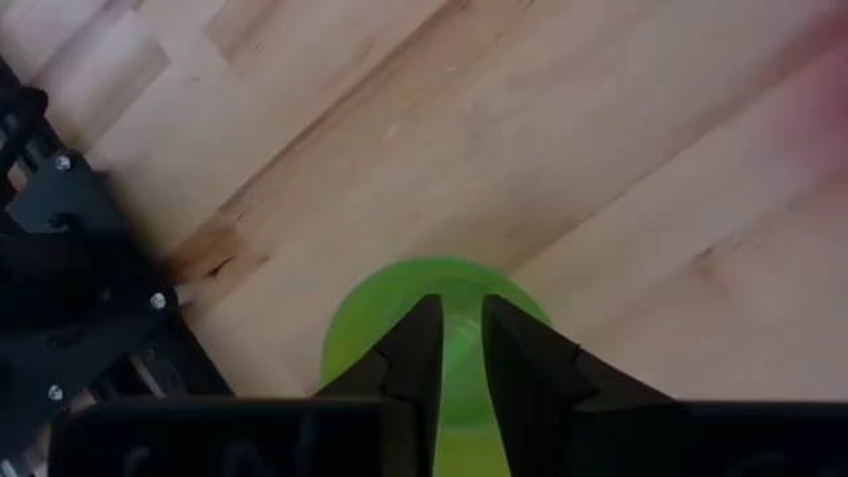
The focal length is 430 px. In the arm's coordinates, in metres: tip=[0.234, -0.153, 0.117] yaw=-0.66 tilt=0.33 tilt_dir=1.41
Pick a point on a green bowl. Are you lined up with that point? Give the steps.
Green bowl: pixel (455, 278)
Where the gripper would land: (485, 262)
Gap right in the image ≈ -0.018 m
Gap up in the image ≈ -0.009 m
Image right, in the arm's axes = (cos(yaw), sin(yaw)) = (cos(-0.66), sin(-0.66)) = (0.790, -0.613)
Image up, in the arm's axes = (-sin(yaw), cos(yaw)) = (0.613, 0.790)
Move = gap right × image right + gap up × image up = -0.018 × (0.790, -0.613) + (-0.009) × (0.613, 0.790) = (-0.020, 0.004) m
Target = tip + move = (0.234, -0.153) + (-0.020, 0.004) = (0.214, -0.149) m
Distance to move = √((-0.020)² + 0.004²) = 0.02040 m
Lined up (within 0.02 m)? 0.02040 ≥ 0.02, so no
